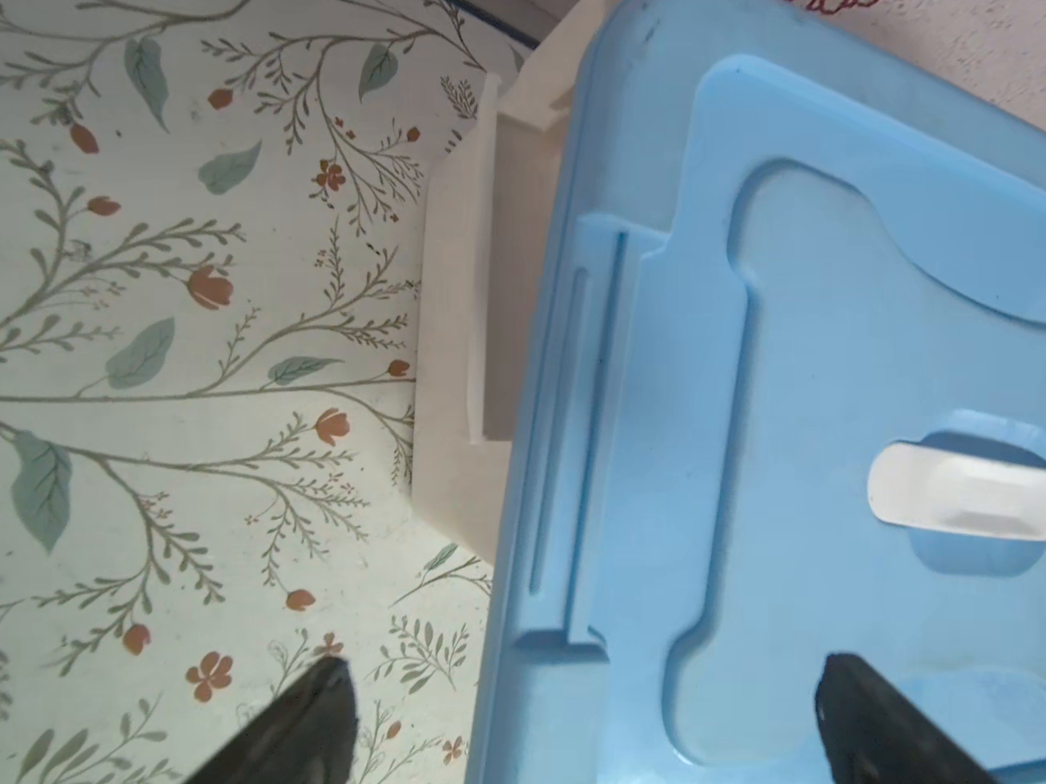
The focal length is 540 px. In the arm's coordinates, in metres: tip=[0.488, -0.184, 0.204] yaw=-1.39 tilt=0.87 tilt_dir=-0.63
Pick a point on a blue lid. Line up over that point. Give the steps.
Blue lid: at (841, 268)
Spot straight below the gripper: (508, 645)
Error right in the image ≈ 0.087 m
Error up in the image ≈ 0.085 m
Image right, in the arm's axes = (cos(yaw), sin(yaw)) = (cos(-1.39), sin(-1.39)) = (0.180, -0.984)
Image up, in the arm's axes = (-sin(yaw), cos(yaw)) = (0.984, 0.180)
Move = error right * image right + error up * image up = 0.087 * (0.180, -0.984) + 0.085 * (0.984, 0.180) = (0.099, -0.070) m
New position = tip + move = (0.488, -0.184) + (0.099, -0.070) = (0.587, -0.254) m
Length of the move = sqrt(0.099^2 + (-0.070)^2) = 0.121 m
Already lined up (within 0.02 m)? 0.121 >= 0.02, so no
